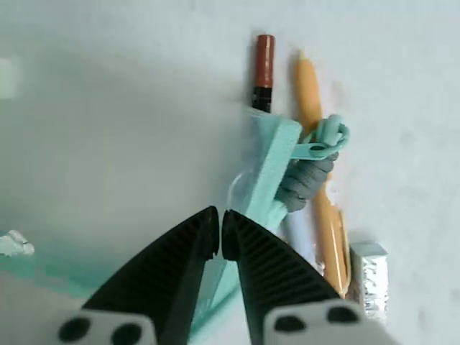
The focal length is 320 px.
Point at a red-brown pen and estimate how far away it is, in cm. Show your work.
Position in the image: (264, 65)
Edges: (260, 110), (266, 34)
Size in pixels = √((266 − 260)² + (110 − 34)²) = 76 px
Physical size ≈ 3.8 cm
Depth = focal length × physical size ÷ size in pixels = 320 × 3.8 ÷ 76 = 16.0 cm
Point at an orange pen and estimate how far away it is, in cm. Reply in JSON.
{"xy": [329, 228], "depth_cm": 17.9}
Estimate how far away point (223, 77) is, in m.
0.17
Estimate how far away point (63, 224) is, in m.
0.18
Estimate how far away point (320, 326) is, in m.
0.07
